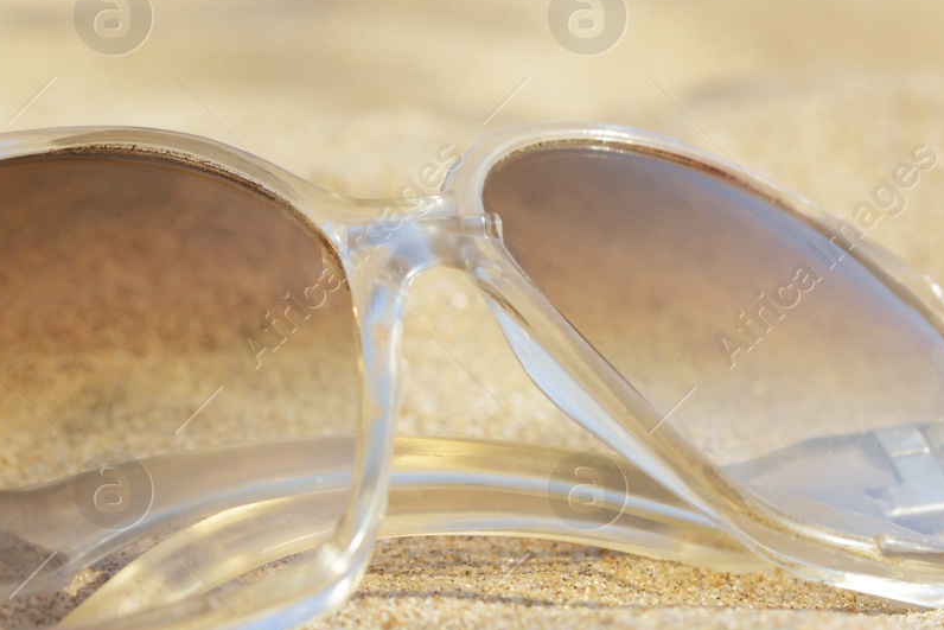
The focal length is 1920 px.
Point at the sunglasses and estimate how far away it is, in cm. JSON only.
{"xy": [246, 399], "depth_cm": 20.6}
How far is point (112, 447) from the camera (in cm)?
19.6
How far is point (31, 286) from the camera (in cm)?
19.7
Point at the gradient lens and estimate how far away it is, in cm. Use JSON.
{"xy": [46, 385], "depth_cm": 20.0}
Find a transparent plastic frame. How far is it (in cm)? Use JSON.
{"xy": [370, 466], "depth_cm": 18.0}
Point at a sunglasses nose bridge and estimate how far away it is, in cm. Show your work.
Position in the image: (432, 239)
Endpoints: (351, 242), (502, 237)
Apparent span = sqrt((502 - 351)**2 + (242 - 237)**2) = 151 px
Physical span ~ 1.5 cm
Depth = focal length * physical span / apparent span = 1920 * 1.5 / 151 = 19.1 cm
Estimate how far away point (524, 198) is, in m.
0.200
